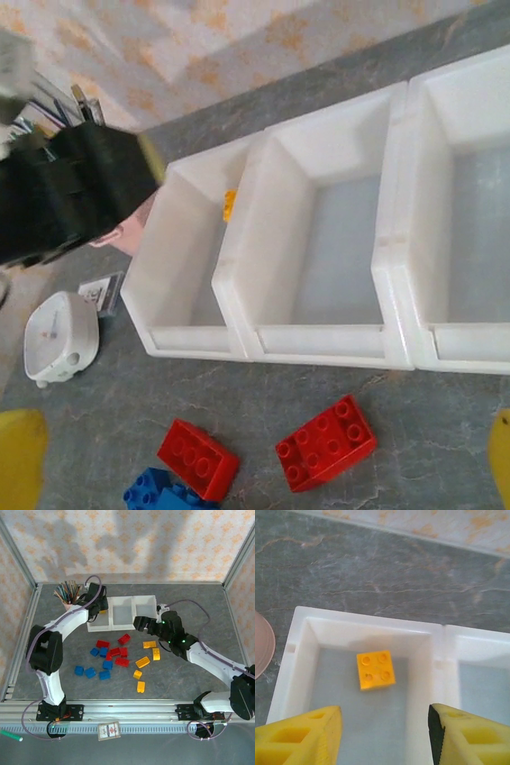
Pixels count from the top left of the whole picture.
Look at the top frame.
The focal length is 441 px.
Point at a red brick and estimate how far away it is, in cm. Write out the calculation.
Location: (325, 443)
Opposite edges: (285, 472), (365, 419)
Size in the image = √((365 − 285)² + (472 − 419)²) = 96 px
True size ≈ 6.1 cm
Distance = focal length × true size ÷ size in the image = 441 × 6.1 ÷ 96 = 28.0 cm
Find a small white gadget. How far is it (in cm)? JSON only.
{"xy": [61, 337], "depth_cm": 48.7}
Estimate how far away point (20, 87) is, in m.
0.250
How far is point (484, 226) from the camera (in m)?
0.294
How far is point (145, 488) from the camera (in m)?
0.339
